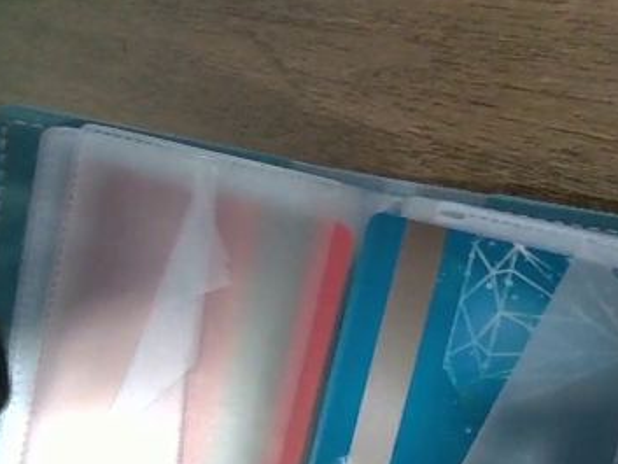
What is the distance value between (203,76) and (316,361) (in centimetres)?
8.1

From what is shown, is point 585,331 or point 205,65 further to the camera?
point 205,65

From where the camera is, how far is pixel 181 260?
0.129 metres

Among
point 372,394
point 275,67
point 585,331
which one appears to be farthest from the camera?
point 275,67

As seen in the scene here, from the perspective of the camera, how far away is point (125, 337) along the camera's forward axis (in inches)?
5.18

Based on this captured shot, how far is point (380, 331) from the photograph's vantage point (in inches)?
4.69

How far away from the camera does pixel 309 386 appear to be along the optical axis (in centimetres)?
12.4

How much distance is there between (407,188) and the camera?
13.1 cm

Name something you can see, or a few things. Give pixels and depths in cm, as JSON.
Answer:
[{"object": "sleeved credit cards", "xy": [417, 319], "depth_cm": 11.5}]

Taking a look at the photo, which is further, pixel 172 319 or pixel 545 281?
pixel 172 319

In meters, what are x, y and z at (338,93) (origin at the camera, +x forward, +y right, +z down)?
(0.146, 0.007, -0.029)

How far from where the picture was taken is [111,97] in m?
0.191

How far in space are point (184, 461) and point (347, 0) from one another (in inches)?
3.88

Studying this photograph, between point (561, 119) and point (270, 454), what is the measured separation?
8.0 centimetres

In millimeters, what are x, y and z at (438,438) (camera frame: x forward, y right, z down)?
(110, 22, 35)

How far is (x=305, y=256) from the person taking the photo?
125mm

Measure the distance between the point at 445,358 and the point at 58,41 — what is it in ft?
0.499

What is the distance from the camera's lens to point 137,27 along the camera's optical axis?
0.187 m
